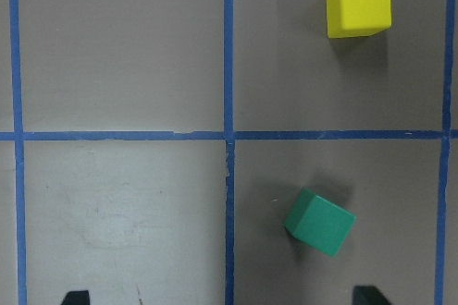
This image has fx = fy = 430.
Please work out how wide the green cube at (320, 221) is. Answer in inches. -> 2.5
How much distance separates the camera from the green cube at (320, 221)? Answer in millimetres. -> 435
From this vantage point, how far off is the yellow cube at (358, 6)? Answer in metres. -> 0.423
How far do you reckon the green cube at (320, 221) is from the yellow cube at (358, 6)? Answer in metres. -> 0.217
